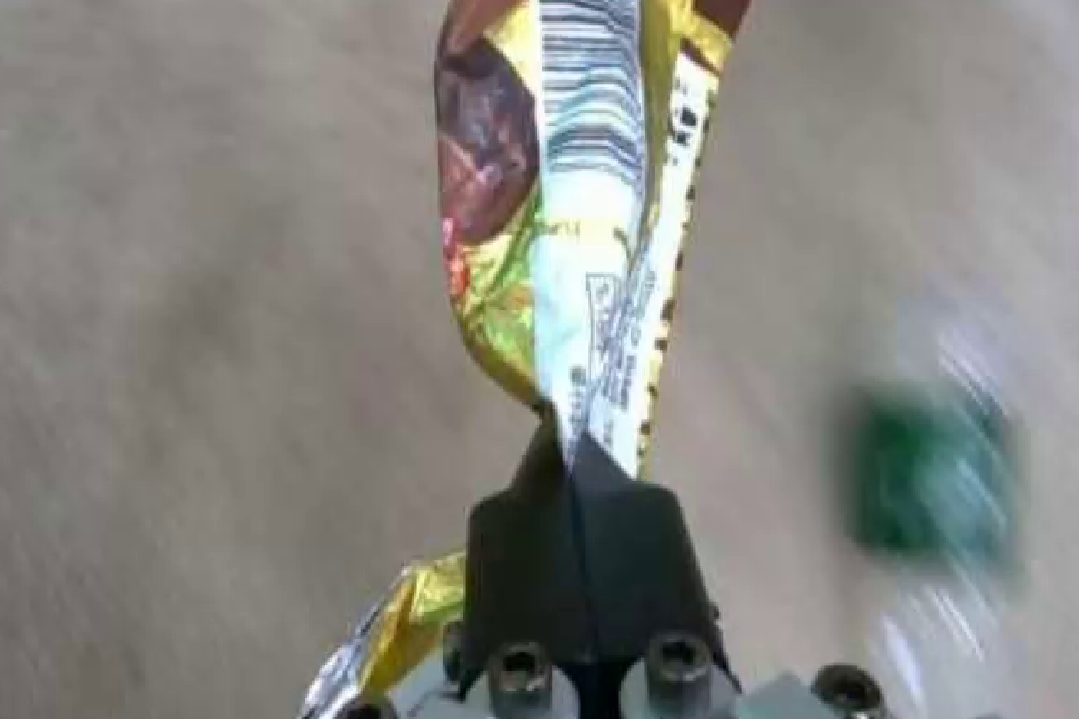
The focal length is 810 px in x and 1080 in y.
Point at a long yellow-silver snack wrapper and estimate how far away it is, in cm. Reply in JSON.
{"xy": [598, 5], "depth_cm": 14.9}
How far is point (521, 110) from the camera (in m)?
0.14
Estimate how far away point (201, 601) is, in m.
0.24
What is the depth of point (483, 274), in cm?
14.5
